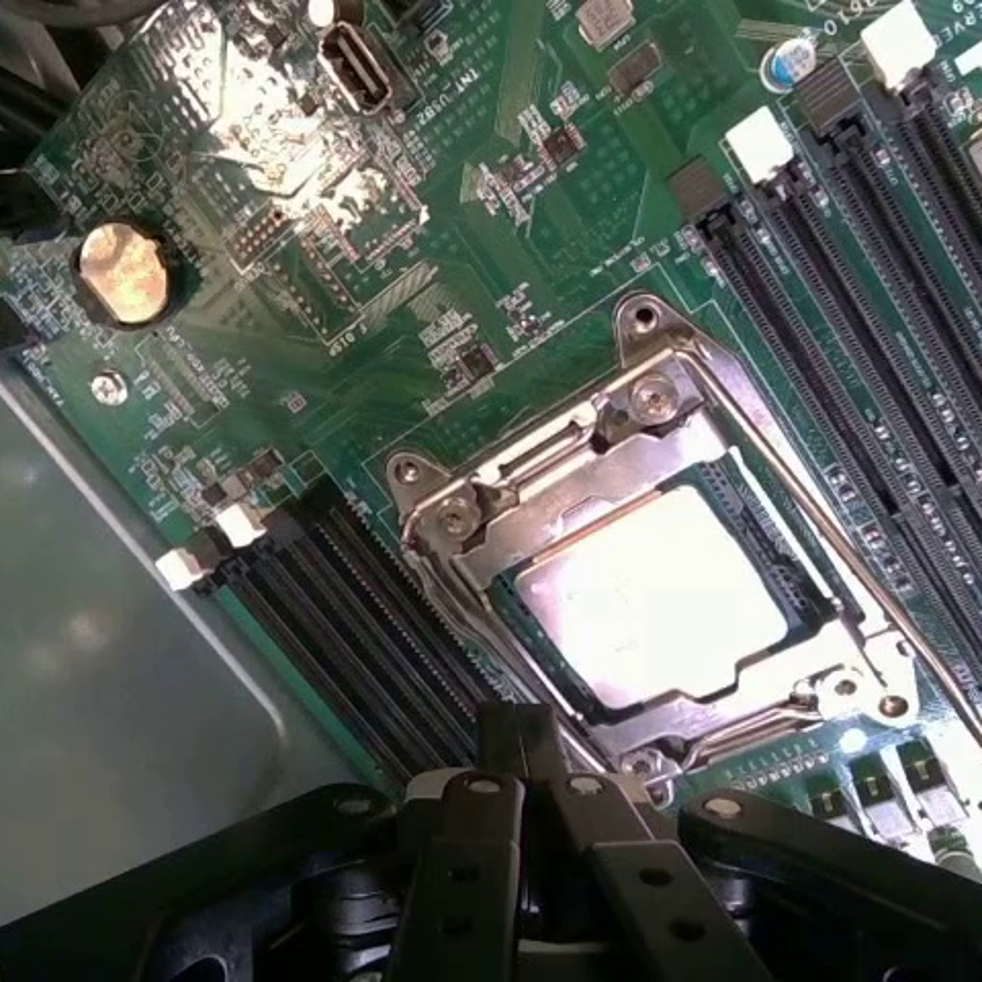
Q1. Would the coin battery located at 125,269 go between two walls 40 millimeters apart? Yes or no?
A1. yes

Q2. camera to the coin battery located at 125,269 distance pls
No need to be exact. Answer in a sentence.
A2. From the look of it, the coin battery located at 125,269 is 160 millimeters from the camera.

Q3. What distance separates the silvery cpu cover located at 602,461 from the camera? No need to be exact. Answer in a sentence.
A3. The z-distance from the camera to the silvery cpu cover located at 602,461 is 149 millimeters.

